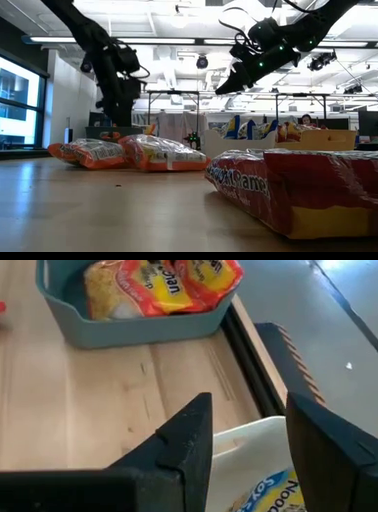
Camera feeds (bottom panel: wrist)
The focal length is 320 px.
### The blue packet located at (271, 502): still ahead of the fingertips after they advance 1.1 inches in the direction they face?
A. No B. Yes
B

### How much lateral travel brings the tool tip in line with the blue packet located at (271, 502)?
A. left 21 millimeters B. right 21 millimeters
B

